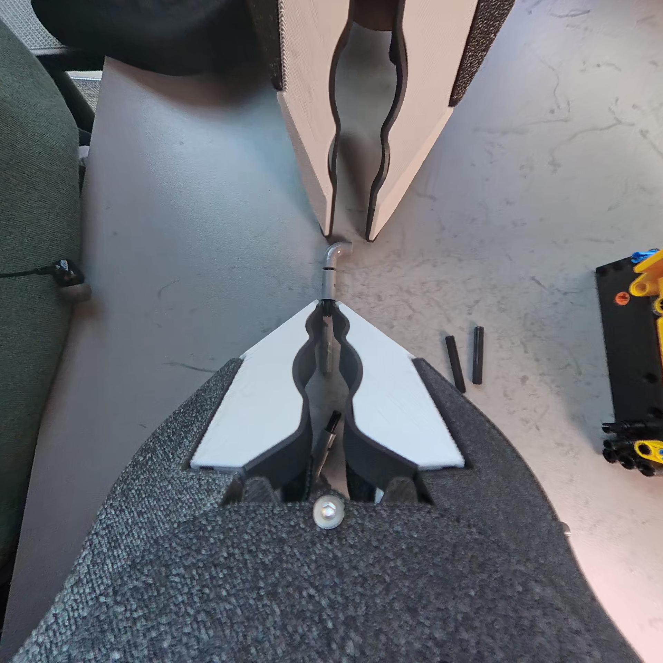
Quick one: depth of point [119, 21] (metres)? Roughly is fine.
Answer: Roughly 0.15 m.
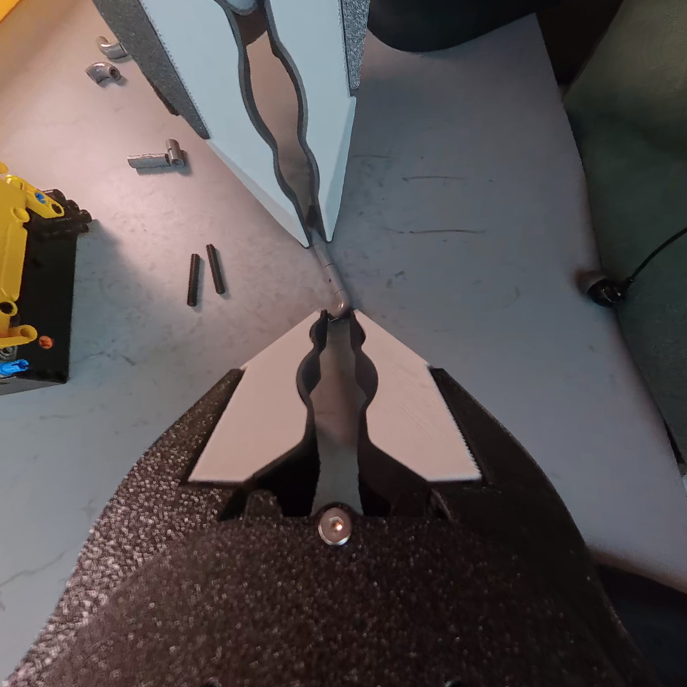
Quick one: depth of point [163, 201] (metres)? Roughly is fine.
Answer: Roughly 0.18 m.
